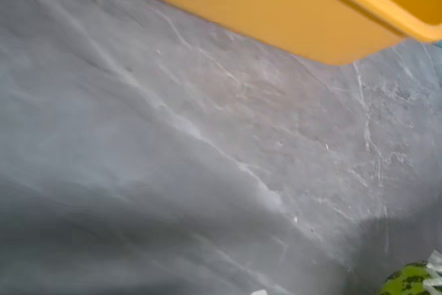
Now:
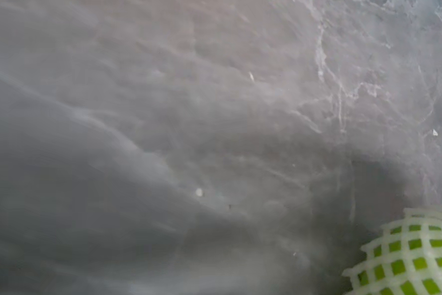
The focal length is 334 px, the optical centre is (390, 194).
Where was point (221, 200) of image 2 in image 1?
[307, 226]
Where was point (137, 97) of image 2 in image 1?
[268, 157]
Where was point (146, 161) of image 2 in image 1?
[270, 196]
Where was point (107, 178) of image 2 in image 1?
[251, 205]
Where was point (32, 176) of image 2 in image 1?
[219, 200]
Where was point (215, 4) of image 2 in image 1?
[309, 102]
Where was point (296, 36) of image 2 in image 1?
[353, 121]
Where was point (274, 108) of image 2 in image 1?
[339, 167]
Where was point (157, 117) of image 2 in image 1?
[277, 170]
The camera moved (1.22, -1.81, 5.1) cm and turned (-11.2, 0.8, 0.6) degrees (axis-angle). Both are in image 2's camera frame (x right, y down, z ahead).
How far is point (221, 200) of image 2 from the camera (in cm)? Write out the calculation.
Match in image 1: (307, 226)
Lens distortion: small
With the camera's turn undone = (307, 226) rotated by (11.2, -0.8, -0.6) degrees = (302, 161)
Parallax in x = 302 − 221 = 81 px
Pixels from centre = 302 − 390 = -88 px
Depth = (focal length × move right − pixels from centre × move ahead) / parallax = (334 × 1.22 − (-88) × 5.1) / 81 = (407.48 − (-448.8)) / 81 = 856.28 / 81 = 10.6 cm
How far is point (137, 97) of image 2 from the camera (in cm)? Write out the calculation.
Match in image 1: (268, 157)
Lens distortion: small, but non-square pixels can throw off triangulation
Depth ≈ 9.0 cm
